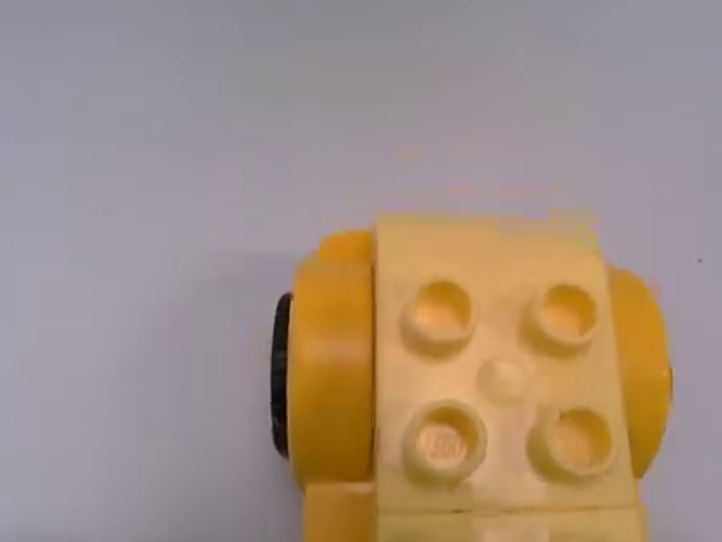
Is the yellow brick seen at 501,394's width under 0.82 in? no
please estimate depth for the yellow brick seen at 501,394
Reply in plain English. The yellow brick seen at 501,394 is at a depth of 3.1 in.
